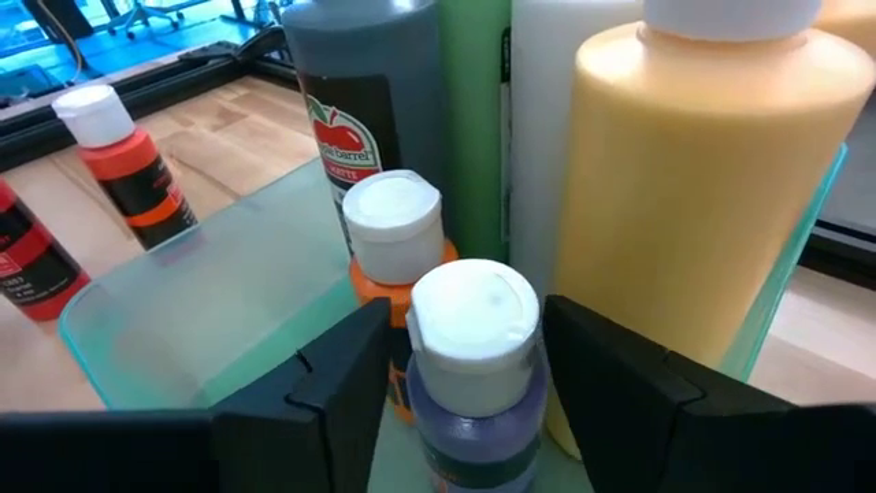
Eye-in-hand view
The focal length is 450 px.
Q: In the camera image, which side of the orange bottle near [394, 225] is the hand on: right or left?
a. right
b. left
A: a
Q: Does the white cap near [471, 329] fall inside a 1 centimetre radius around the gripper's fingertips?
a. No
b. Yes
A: a
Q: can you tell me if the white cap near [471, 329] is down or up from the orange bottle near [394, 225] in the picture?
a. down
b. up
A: a
